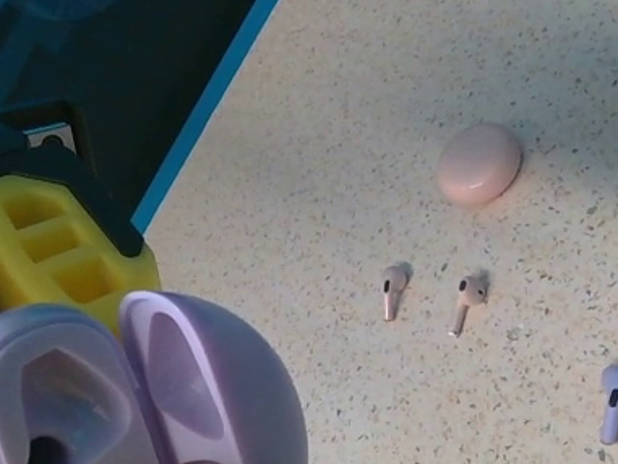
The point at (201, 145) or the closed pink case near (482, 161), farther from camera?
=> the point at (201, 145)
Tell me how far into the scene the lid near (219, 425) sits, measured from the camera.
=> 8cm
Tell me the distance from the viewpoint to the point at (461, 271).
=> 35cm
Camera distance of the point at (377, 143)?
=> 46cm
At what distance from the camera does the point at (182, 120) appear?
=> 75cm
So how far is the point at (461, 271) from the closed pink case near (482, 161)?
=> 6cm
